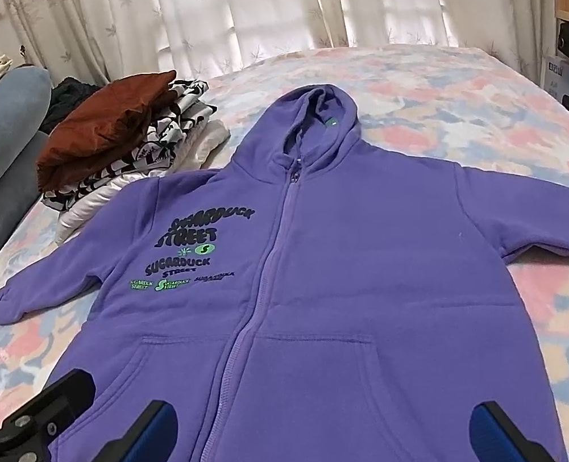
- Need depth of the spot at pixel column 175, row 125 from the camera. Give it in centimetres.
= 55.6
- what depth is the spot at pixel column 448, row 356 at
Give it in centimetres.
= 23.5
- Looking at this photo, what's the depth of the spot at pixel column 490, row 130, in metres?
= 0.545
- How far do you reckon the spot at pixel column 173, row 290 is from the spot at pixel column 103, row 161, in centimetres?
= 29.1
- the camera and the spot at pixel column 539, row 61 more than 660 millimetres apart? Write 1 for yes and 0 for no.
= 1
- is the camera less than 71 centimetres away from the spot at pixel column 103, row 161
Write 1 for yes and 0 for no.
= 1
